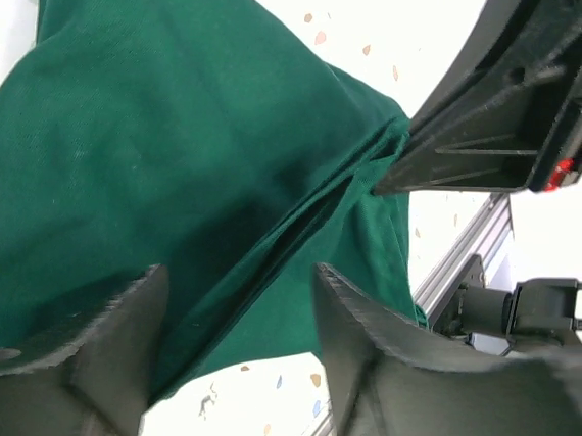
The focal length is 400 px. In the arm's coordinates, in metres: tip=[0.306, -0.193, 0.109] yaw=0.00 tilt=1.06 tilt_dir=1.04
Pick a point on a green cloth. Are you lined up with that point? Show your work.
Green cloth: at (164, 158)
Spot straight below the gripper: (177, 257)
Offset right in the picture ≈ -0.010 m
Offset up in the picture ≈ 0.043 m
Picture right, in the arm's axes = (cos(yaw), sin(yaw)) = (cos(0.00), sin(0.00)) = (1.000, 0.000)
Picture up, in the arm's axes = (-sin(yaw), cos(yaw)) = (0.000, 1.000)
Move = offset right * picture right + offset up * picture up = -0.010 * (1.000, 0.000) + 0.043 * (0.000, 1.000) = (-0.010, 0.043) m
Target = tip + move = (0.306, -0.193) + (-0.010, 0.043) = (0.296, -0.150) m
Distance to move = sqrt((-0.010)^2 + 0.043^2) = 0.044 m
Lined up (within 0.02 m)? 0.044 >= 0.02, so no
